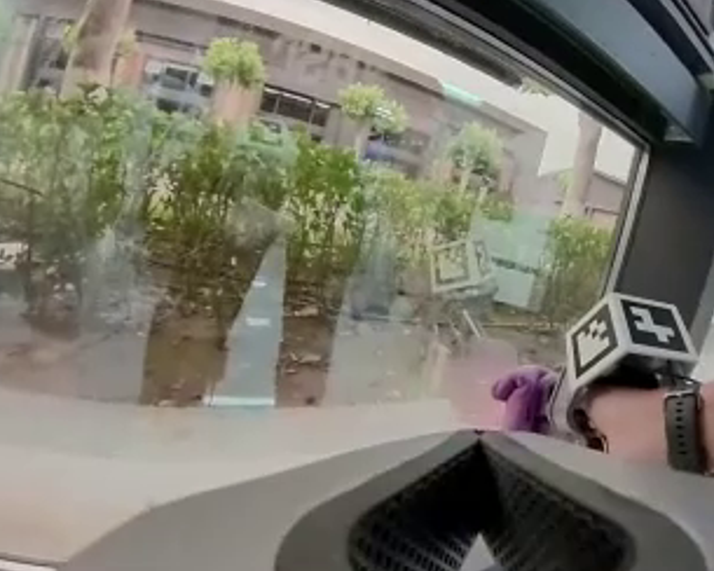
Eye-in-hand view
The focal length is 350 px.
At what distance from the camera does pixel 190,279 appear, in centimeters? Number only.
29.1
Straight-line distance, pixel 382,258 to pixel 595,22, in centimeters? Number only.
26.0
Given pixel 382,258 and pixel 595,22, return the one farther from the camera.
pixel 382,258
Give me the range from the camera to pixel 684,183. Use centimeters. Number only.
27.3
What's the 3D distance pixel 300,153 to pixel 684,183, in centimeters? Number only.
40.6
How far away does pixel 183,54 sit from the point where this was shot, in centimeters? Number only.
22.5
